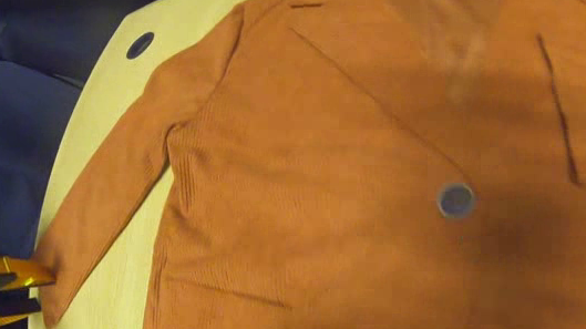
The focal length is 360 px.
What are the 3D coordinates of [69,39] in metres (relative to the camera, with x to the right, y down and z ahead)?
(-0.434, -0.320, 0.575)

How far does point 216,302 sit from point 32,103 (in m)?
0.690

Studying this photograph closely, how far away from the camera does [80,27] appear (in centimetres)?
56.2

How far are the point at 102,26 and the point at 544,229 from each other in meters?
0.766

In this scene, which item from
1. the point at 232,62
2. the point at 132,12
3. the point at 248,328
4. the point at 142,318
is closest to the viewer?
the point at 248,328

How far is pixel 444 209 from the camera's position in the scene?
190 millimetres

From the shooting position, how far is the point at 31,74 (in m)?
0.577

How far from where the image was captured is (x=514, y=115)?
0.198 m

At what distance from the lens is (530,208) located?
0.563 ft

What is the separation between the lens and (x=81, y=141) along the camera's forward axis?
48.2 centimetres

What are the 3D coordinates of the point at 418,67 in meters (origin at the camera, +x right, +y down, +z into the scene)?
(0.090, -0.087, 0.248)

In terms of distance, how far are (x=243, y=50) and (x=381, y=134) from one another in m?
0.195

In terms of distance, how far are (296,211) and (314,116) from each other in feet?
0.277

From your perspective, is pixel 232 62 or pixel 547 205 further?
pixel 232 62

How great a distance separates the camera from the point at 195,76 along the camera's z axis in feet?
1.220

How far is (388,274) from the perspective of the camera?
0.191 m

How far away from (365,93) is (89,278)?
1.206ft

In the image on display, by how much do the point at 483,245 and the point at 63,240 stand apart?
471 millimetres

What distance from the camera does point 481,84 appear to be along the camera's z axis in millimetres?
218

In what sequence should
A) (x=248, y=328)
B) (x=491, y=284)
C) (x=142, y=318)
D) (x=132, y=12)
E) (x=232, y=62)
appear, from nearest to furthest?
(x=491, y=284) < (x=248, y=328) < (x=142, y=318) < (x=232, y=62) < (x=132, y=12)

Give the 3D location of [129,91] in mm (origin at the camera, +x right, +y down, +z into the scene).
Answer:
(-223, -128, 455)

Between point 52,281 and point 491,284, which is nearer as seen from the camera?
point 491,284

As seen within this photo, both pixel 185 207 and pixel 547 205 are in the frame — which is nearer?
pixel 547 205
